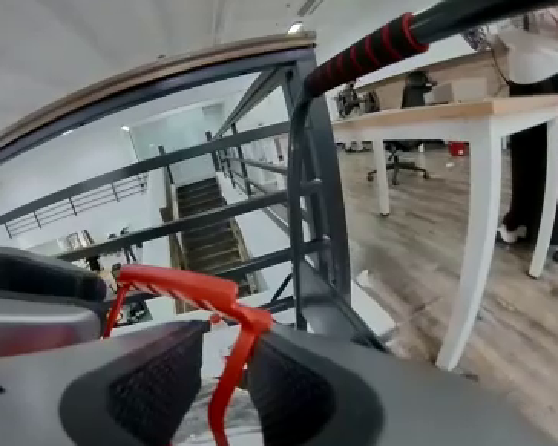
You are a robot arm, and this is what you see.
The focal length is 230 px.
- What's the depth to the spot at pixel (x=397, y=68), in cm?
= 403.5
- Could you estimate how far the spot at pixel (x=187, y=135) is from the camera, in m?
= 6.563
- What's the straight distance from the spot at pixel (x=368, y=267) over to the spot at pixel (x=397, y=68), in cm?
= 469.3
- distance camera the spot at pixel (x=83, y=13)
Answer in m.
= 1.999
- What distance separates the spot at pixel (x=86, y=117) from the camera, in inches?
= 16.2
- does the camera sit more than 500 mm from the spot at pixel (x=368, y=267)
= Yep.
